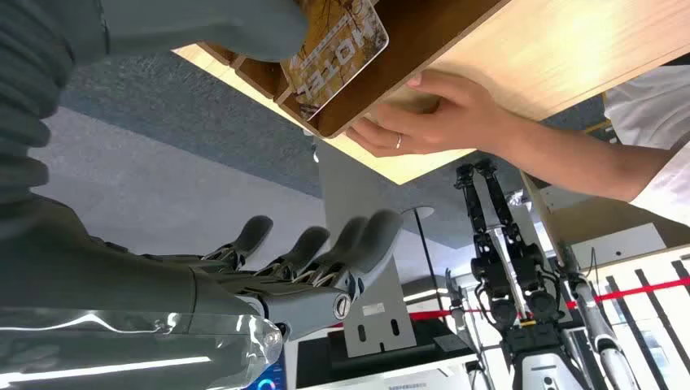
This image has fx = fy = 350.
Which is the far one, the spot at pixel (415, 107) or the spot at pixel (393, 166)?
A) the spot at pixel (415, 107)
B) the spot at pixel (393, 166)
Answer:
B
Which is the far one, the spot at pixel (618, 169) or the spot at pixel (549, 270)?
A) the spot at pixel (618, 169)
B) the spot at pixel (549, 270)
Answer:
B
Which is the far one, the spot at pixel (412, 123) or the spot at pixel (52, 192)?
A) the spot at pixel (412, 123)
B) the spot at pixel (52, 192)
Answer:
B
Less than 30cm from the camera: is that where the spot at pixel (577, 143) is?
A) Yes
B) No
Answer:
B
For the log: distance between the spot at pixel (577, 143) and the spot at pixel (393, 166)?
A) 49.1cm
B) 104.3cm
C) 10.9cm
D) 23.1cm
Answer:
D
